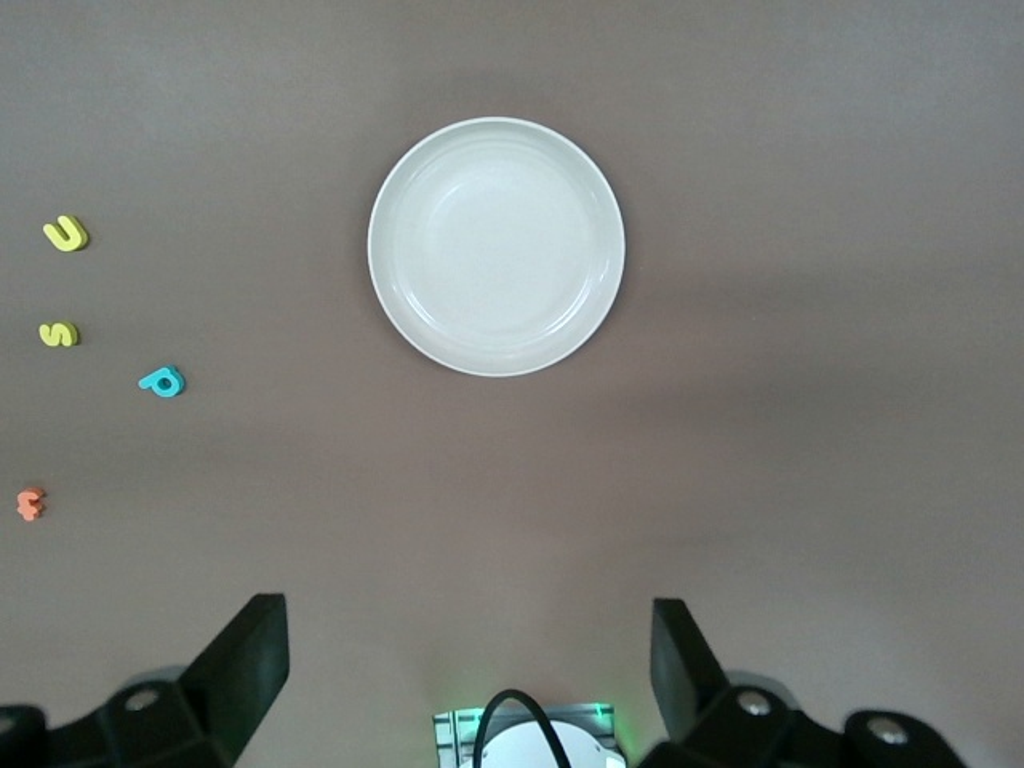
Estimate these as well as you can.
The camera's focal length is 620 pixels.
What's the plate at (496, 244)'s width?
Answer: about 0.198 meters
